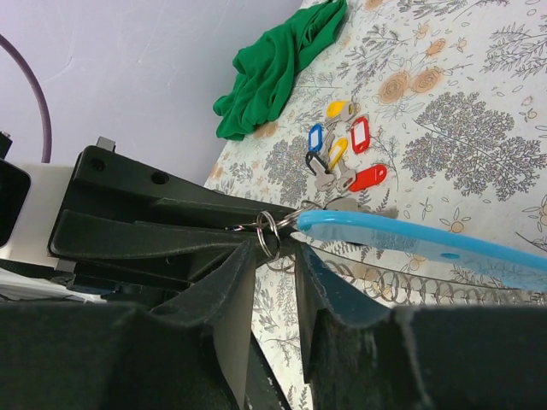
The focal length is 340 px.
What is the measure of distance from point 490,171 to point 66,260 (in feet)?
0.96

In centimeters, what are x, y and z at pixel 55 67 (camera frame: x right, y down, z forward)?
(-38.7, -24.6, 57.8)

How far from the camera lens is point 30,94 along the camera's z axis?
1.912 ft

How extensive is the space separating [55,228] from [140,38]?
0.57m

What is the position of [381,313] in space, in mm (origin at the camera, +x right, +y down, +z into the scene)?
(23, 23, 73)

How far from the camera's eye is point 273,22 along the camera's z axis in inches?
27.28

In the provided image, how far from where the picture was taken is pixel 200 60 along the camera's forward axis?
0.67m

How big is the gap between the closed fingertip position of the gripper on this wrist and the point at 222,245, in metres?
0.03

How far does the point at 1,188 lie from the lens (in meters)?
0.16

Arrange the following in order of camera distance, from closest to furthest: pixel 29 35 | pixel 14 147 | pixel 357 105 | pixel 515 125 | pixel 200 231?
pixel 200 231 < pixel 515 125 < pixel 357 105 < pixel 29 35 < pixel 14 147

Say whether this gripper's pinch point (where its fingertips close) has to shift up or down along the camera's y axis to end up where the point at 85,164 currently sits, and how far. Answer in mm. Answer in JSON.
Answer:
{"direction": "up", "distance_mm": 42}

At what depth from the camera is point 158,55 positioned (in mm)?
633

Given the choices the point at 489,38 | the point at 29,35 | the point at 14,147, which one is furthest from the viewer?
the point at 14,147

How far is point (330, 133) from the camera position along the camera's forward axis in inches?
17.05

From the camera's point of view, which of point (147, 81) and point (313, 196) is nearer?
point (313, 196)

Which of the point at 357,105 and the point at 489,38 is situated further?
the point at 357,105

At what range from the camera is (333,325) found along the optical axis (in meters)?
0.06

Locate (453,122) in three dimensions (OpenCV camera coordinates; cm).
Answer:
(15.8, -7.7, 29.7)

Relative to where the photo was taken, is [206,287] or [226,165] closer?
[206,287]

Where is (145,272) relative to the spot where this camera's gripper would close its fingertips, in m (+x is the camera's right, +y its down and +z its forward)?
(-0.073, 0.017, 0.039)

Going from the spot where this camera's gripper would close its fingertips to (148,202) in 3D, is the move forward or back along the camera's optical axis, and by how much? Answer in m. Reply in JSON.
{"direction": "forward", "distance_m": 0.032}

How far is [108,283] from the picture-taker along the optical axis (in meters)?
0.20

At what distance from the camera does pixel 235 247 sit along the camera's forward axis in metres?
0.17

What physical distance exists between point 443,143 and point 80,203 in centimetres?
28.6

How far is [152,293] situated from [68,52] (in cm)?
45.6

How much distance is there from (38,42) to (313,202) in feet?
1.78

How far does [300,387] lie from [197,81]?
1.936 ft
